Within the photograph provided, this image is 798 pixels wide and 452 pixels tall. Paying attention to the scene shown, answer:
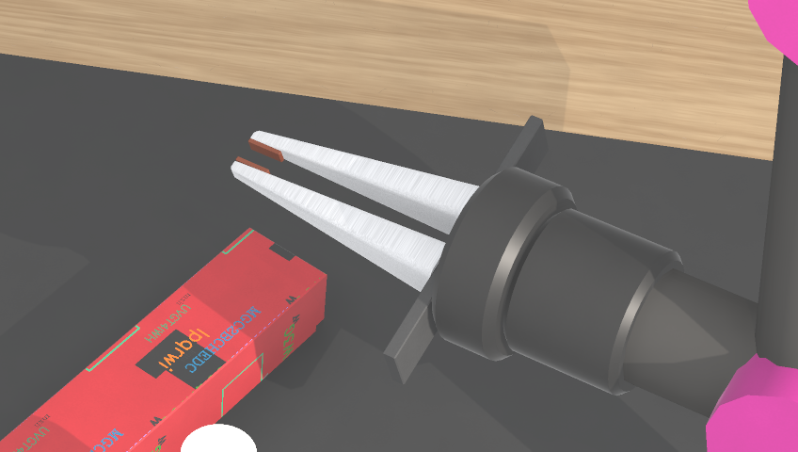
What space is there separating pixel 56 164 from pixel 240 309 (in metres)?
0.167

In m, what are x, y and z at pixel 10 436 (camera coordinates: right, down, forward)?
(-0.174, 0.094, 1.115)

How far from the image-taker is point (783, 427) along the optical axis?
924mm

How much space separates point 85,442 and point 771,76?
151.1 centimetres

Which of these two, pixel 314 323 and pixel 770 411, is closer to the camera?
pixel 770 411

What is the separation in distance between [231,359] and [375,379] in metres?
0.081

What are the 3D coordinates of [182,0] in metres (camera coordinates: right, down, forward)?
(-0.221, -0.230, 2.531)

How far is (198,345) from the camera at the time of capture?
1.160 m

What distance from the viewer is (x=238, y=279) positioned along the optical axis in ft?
3.906

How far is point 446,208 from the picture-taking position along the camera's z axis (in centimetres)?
101.3

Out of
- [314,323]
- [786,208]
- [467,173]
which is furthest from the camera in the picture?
[467,173]

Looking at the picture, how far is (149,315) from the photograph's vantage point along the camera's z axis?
1.170 meters

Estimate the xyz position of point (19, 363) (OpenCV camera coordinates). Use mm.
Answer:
(-182, 66, 1193)

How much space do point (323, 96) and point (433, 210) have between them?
143.6 centimetres

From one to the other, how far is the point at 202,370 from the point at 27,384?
0.094 meters

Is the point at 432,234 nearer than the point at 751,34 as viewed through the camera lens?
Yes

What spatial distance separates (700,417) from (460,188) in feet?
0.802

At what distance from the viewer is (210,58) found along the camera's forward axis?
97.34 inches

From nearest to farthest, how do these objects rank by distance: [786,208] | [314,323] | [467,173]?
[786,208] < [314,323] < [467,173]

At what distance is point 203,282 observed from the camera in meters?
1.188

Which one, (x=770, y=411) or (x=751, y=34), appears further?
(x=751, y=34)

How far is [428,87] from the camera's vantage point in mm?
2466

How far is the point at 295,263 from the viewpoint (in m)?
1.201
